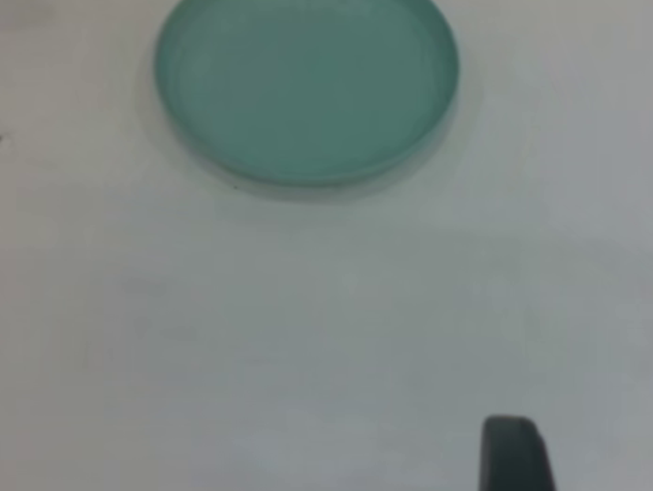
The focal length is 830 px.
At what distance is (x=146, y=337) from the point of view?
1.552 feet

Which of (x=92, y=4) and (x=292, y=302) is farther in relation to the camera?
(x=92, y=4)

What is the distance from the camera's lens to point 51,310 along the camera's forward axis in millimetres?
482

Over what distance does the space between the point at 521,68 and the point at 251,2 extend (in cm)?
20.1

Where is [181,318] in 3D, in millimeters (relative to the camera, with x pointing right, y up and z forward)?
(-83, -42, 480)

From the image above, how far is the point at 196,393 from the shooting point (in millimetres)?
454

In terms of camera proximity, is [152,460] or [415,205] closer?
[152,460]

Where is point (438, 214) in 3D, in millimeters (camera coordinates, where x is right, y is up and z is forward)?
(70, 19, 521)

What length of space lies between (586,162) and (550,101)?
5.7 cm

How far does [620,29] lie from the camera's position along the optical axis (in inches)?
24.14

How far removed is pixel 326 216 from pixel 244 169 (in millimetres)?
61

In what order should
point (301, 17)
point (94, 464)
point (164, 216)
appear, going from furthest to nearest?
point (301, 17) > point (164, 216) > point (94, 464)

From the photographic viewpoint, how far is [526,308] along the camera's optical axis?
48.4 centimetres

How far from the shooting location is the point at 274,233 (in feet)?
1.68

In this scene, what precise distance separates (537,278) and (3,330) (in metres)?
0.31

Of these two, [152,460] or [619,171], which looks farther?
[619,171]

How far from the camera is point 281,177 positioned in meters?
0.53

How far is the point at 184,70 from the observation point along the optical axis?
1.899ft

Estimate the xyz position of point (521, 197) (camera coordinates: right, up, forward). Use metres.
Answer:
(0.125, 0.031, 0.528)

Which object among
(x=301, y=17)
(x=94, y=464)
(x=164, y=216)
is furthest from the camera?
(x=301, y=17)

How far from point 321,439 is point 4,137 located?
0.955ft

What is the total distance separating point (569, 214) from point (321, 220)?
0.515 ft

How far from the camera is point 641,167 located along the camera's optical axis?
0.54 metres
